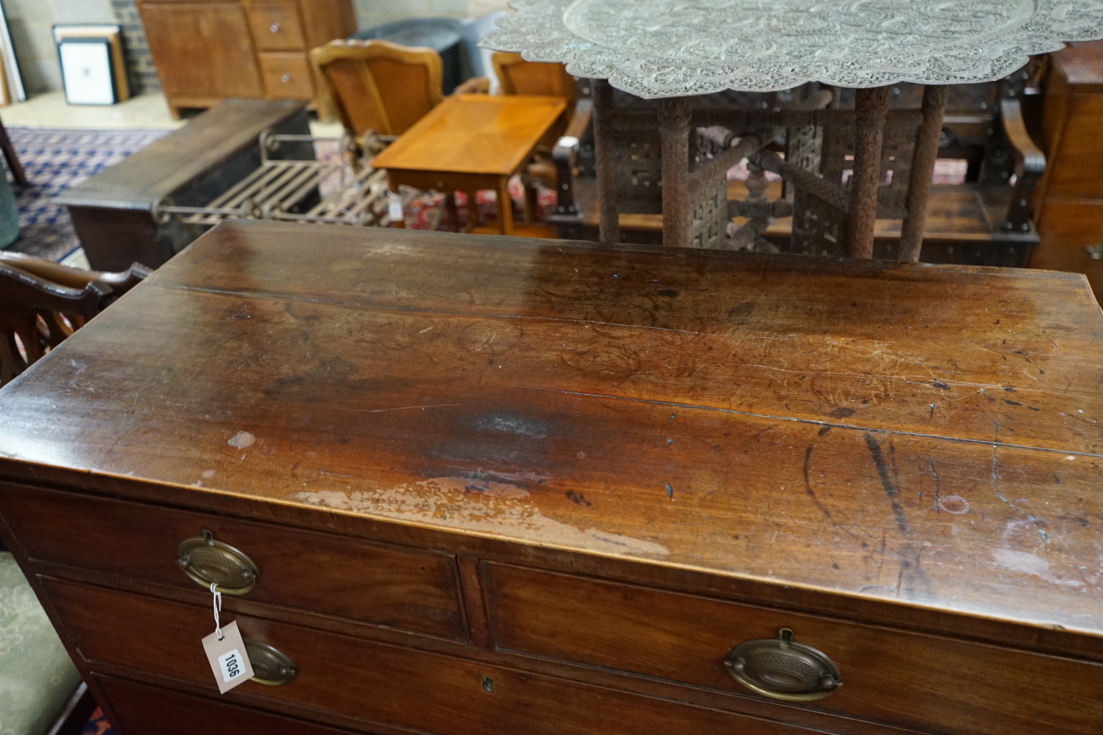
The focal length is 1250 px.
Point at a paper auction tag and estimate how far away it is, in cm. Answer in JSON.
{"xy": [227, 657], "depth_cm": 116.2}
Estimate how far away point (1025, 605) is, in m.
0.993
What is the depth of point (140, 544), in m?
1.146
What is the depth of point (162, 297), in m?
1.260
